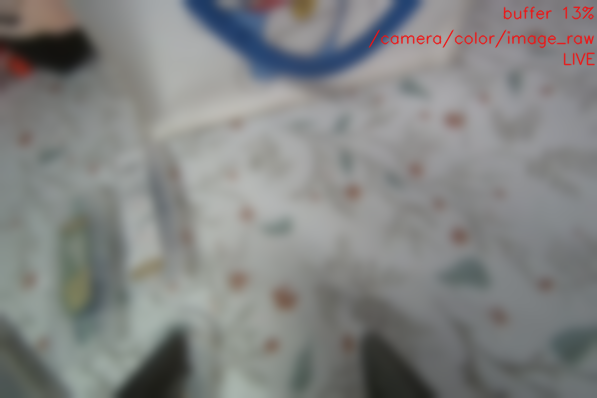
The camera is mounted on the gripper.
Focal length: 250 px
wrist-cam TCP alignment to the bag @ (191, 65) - Left: 74 millimetres, up: 94 millimetres
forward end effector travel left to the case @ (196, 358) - 43 millimetres
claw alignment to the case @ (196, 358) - Left: 53 millimetres, down: 71 millimetres
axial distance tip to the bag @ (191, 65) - 181 millimetres
